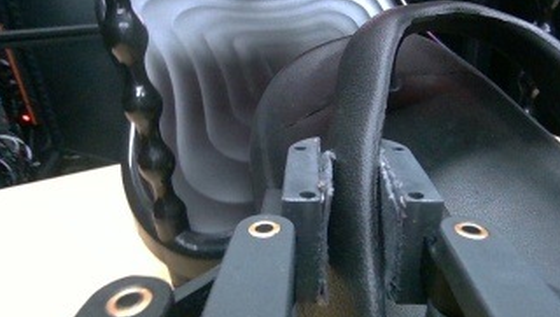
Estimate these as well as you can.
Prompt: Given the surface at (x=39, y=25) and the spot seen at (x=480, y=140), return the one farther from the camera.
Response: the surface at (x=39, y=25)

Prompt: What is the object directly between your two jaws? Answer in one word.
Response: Strap

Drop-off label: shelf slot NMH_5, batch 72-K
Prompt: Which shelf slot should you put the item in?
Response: Slot NMH_5

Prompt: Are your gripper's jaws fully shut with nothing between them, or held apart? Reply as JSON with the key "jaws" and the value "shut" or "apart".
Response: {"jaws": "apart"}

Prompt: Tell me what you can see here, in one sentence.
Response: A dark grey gripper has its jaws on either side of the black strap of what looks like a sandal, with a grey, contoured, ridged object with a bumpy black edge behind it.

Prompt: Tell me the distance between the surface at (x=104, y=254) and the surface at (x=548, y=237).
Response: 34.6 centimeters

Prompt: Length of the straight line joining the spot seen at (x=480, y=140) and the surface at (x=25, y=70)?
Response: 192.7 centimeters

